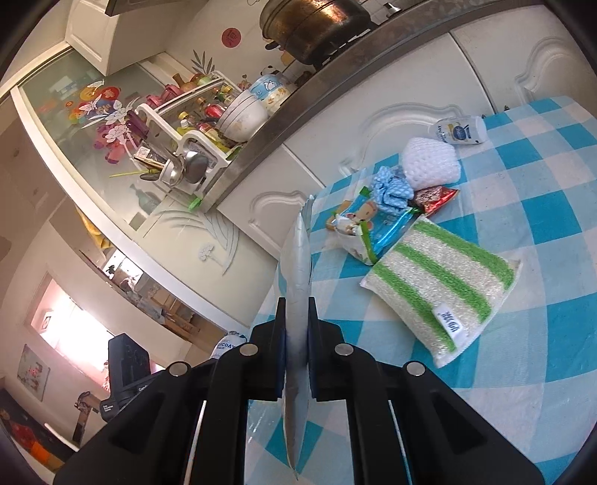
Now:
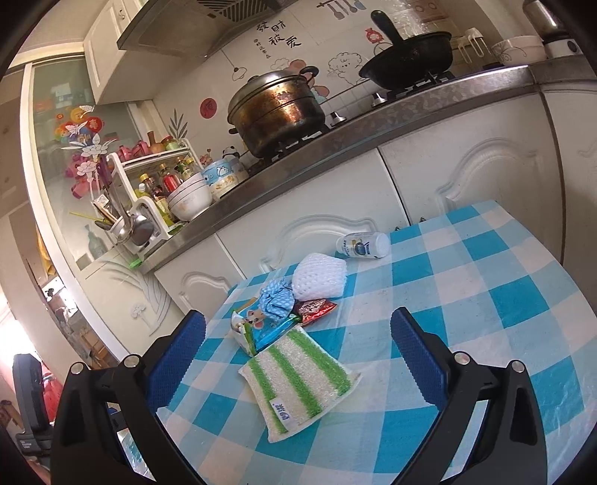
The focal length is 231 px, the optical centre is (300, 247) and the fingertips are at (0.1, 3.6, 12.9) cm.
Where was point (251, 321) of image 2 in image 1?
[359, 222]
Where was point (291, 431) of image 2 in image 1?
[460, 346]
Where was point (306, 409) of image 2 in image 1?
[476, 313]
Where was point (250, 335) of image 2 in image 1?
[368, 236]
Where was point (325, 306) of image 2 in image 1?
[445, 192]
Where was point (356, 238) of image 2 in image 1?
[452, 122]
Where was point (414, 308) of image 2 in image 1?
[537, 191]
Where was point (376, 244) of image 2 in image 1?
[476, 127]
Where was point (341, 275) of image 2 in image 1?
[455, 157]
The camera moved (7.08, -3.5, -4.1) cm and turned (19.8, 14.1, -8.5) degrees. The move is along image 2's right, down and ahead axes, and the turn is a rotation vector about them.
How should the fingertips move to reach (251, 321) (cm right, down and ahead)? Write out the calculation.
Match in image 1: (359, 222)
Lens distortion: too large to triangulate
Depth by eye ≈ 33.8 cm
Right of the camera ≈ -7.5 cm
Down from the camera ≈ 11.4 cm
Offset = (right, down, depth) - fingertips = (-7.5, 11.4, 33.8) - (0.1, 3.6, 12.9) = (-7.6, 7.8, 20.9) cm
Would closing now pinch that exact spot? no
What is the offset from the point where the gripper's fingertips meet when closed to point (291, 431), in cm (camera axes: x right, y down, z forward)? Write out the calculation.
Match in image 1: (460, 346)
Lens distortion: too large to triangulate
Depth by eye ≈ 14.3 cm
Right of the camera ≈ -0.7 cm
Down from the camera ≈ 15.1 cm
Offset = (right, down, depth) - fingertips = (-0.7, 15.1, 14.3) - (0.1, 3.6, 12.9) = (-0.8, 11.5, 1.4) cm
Would closing now pinch that exact spot? no
